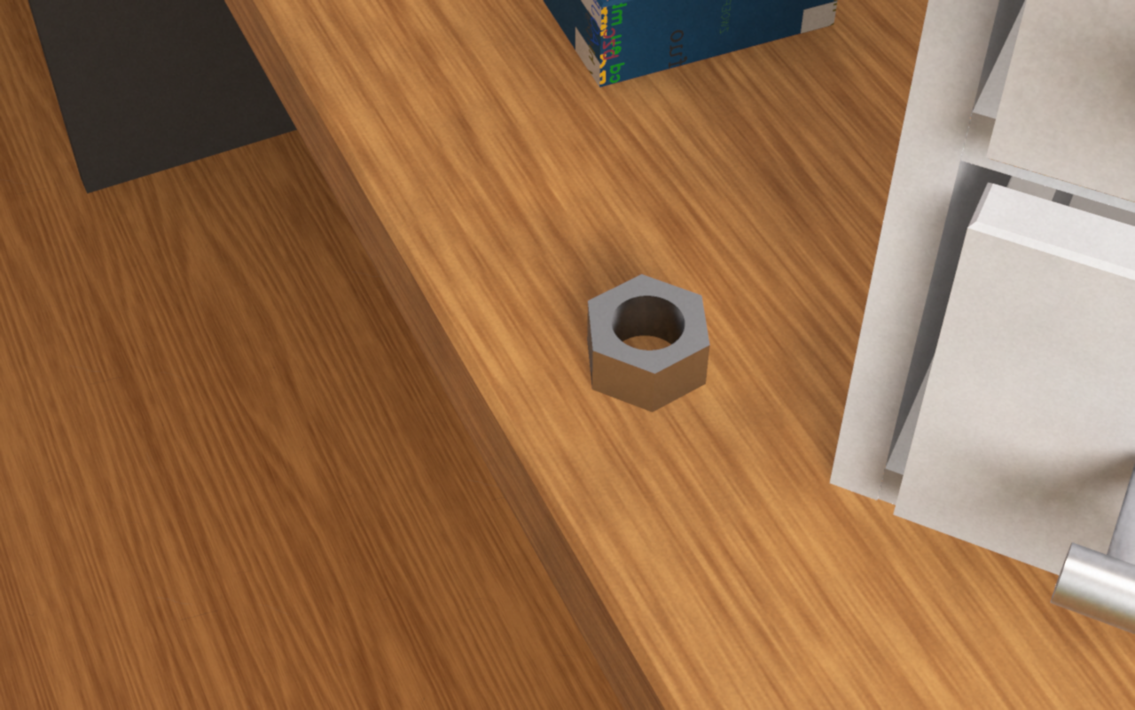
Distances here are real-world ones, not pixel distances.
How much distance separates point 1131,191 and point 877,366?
7.9 cm

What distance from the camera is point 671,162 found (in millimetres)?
423

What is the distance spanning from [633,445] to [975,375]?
8.9 cm

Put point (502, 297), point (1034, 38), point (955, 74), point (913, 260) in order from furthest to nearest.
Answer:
point (502, 297), point (913, 260), point (955, 74), point (1034, 38)

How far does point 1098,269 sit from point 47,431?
995 mm

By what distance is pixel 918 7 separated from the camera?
1.525 ft

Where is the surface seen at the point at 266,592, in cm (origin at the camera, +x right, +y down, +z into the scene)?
(-19.3, 15.2, 107.0)

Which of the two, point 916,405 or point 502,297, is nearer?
point 916,405

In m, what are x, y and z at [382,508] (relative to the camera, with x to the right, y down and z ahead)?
(-0.124, 0.102, 1.114)

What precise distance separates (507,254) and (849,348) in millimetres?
85

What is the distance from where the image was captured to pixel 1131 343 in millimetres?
277

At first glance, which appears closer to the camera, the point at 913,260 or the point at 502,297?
the point at 913,260

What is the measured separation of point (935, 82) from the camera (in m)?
0.272

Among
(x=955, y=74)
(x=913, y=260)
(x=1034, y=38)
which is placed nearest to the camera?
(x=1034, y=38)

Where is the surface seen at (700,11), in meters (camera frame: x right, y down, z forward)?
(0.035, -0.090, 0.435)

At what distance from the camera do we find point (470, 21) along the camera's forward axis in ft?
1.509

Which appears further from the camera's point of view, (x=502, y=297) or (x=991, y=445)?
(x=502, y=297)

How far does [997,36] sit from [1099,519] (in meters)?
0.096

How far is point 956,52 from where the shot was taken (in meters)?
0.266

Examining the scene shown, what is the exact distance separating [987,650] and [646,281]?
0.361 ft

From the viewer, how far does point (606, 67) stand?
43.7 centimetres

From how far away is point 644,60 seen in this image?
440mm

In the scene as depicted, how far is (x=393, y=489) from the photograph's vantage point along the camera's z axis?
112.4cm
